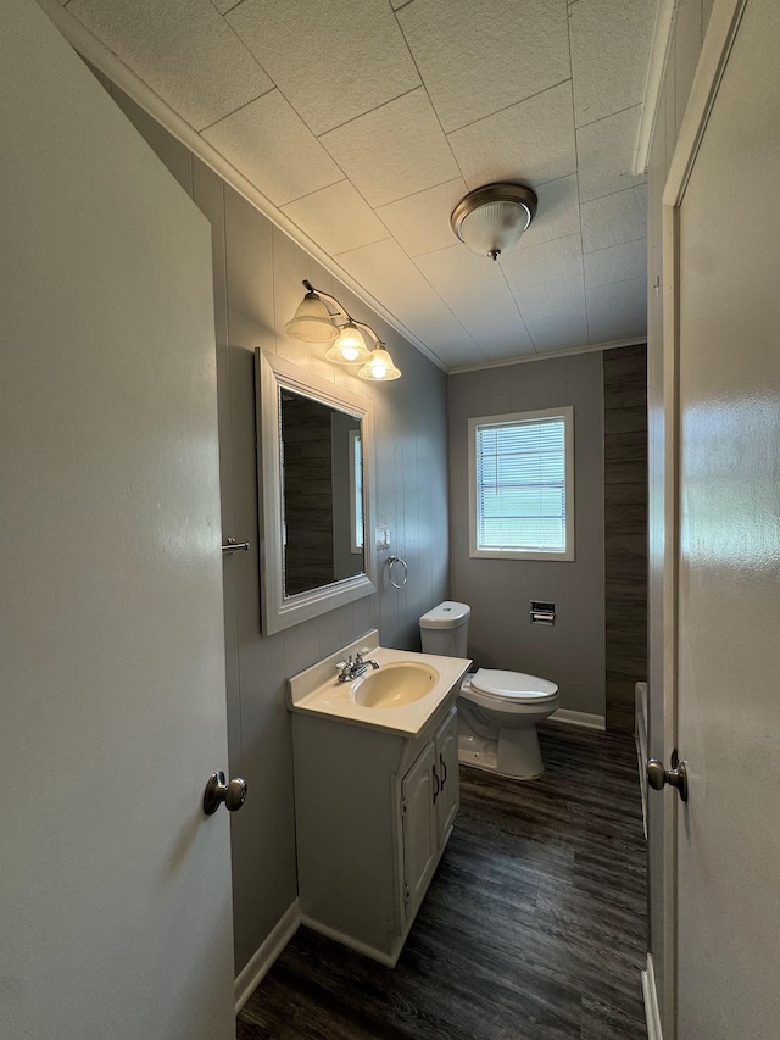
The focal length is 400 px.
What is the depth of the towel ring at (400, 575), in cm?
220.9
